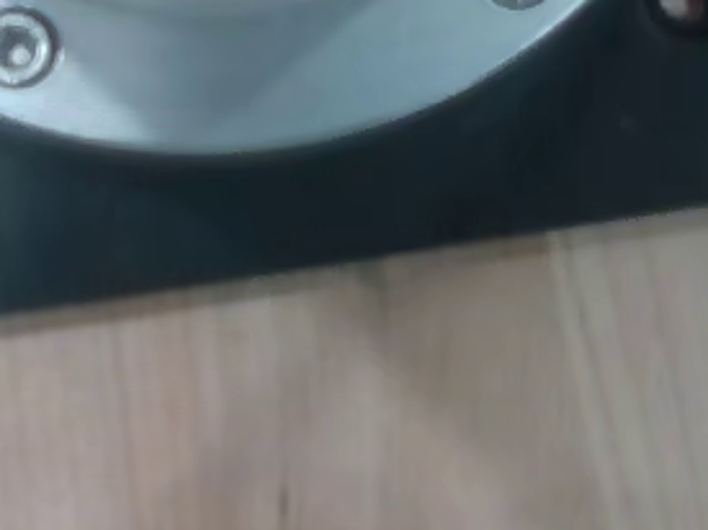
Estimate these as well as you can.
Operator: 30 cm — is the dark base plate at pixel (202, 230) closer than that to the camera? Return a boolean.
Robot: true
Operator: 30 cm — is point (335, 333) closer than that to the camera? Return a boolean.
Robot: true
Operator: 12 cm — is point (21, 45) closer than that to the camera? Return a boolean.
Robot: false
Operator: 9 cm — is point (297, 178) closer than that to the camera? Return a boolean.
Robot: false
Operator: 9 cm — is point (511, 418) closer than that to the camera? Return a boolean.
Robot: false
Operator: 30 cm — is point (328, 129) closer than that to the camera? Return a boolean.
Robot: true
